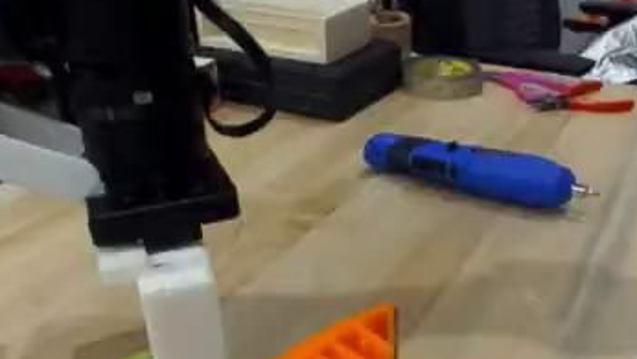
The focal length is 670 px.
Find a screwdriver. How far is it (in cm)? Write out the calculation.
Pixel: (518, 179)
Endpoints: (366, 148), (597, 194)
Span in the image = √((597 - 366)² + (194 - 148)²) = 236 px
True span ≈ 22.4 cm
Depth = focal length × true span / span in the image = 670 × 22.4 / 236 = 63.6 cm
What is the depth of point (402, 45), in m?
0.903
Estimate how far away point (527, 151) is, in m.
0.724
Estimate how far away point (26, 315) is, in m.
0.470
